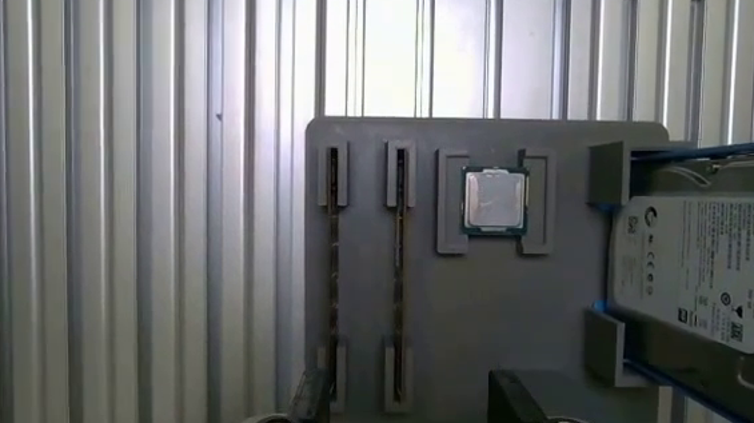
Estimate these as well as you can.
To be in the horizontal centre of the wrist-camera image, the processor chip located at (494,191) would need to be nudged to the left.
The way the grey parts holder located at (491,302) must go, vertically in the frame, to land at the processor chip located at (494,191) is up.
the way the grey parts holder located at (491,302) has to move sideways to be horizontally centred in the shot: left.
